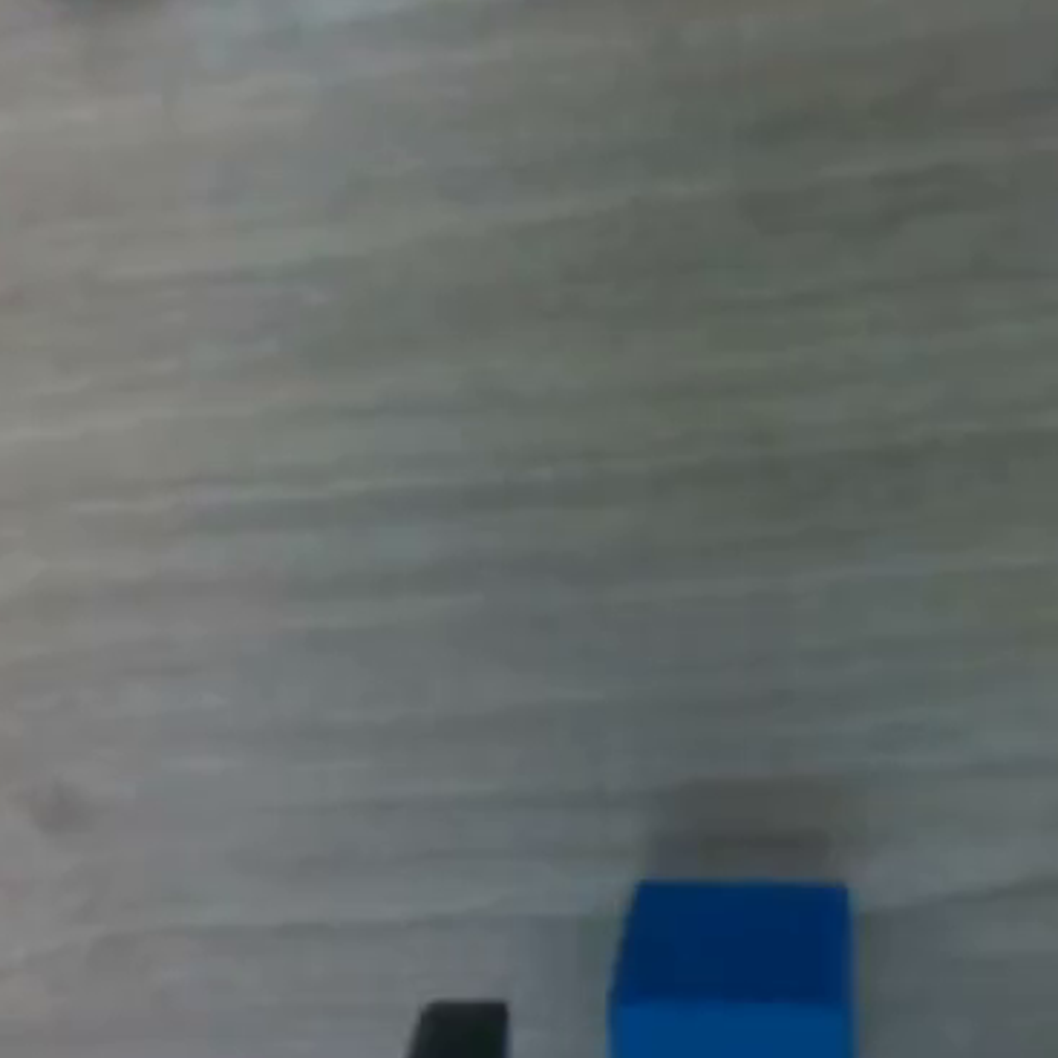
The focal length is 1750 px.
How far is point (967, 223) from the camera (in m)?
0.187
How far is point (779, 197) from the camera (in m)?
0.189
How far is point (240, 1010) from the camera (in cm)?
22.3
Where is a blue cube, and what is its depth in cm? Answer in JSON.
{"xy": [730, 1019], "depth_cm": 18.4}
